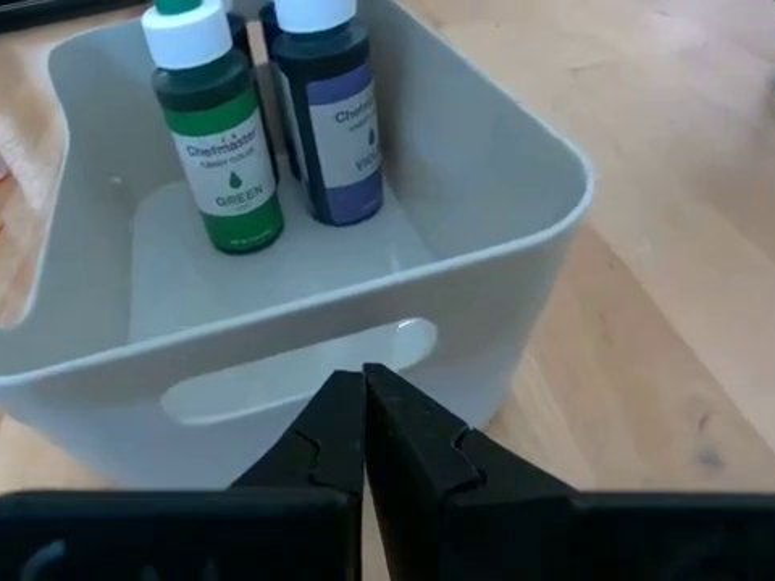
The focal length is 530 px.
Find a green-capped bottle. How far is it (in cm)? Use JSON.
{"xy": [202, 79], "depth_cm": 17.5}
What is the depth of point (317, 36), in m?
0.177
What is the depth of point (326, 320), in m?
0.101
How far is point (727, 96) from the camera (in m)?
0.259
